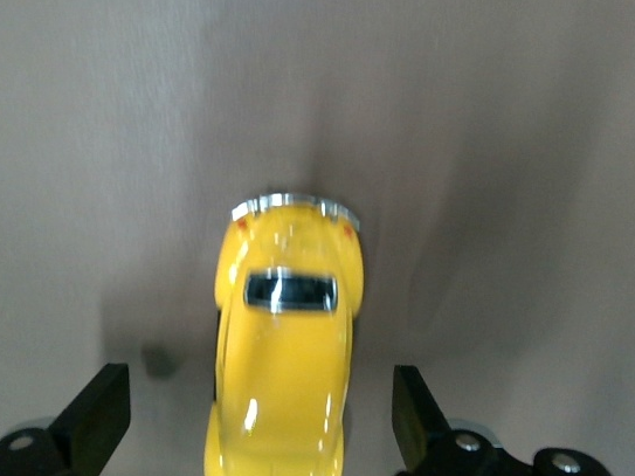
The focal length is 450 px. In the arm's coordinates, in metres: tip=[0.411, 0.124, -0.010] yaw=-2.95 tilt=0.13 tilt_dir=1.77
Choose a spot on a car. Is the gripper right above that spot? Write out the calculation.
Car: at (283, 351)
Going straight down, the gripper lands at: (262, 375)
Offset right in the picture ≈ 0.008 m
Offset up in the picture ≈ 0.028 m
Picture right, in the arm's axes = (cos(yaw), sin(yaw)) = (cos(-2.95), sin(-2.95)) = (-0.982, -0.190)
Picture up, in the arm's axes = (-sin(yaw), cos(yaw)) = (0.190, -0.982)
Move = offset right * picture right + offset up * picture up = 0.008 * (-0.982, -0.190) + 0.028 * (0.190, -0.982) = (-0.003, -0.029) m
Target = tip + move = (0.411, 0.124) + (-0.003, -0.029) = (0.408, 0.095) m
Distance to move = sqrt((-0.003)^2 + (-0.029)^2) = 0.029 m
Lined up (within 0.02 m)? 0.029 >= 0.02, so no
